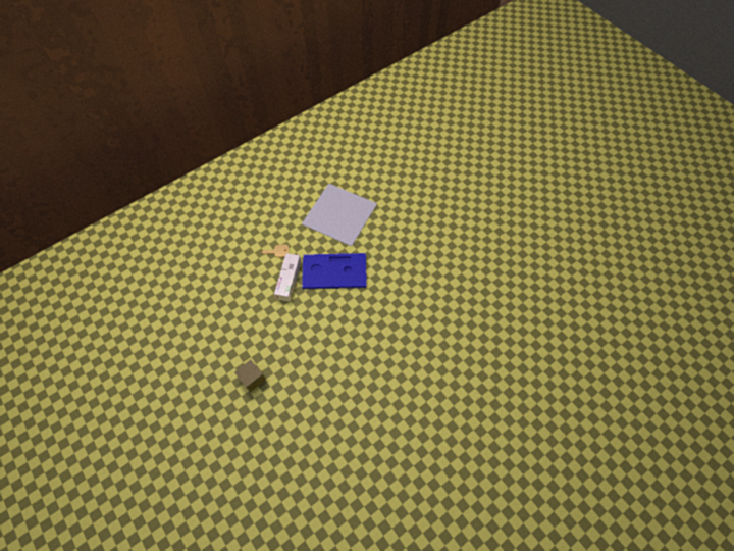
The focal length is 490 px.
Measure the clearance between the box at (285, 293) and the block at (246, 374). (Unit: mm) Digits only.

120

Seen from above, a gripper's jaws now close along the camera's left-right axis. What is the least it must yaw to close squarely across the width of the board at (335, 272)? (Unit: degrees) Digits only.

89

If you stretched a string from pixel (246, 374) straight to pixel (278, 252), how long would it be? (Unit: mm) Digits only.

238

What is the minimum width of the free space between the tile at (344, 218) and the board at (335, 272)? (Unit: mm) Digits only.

19

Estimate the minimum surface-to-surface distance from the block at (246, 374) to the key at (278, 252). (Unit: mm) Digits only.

203

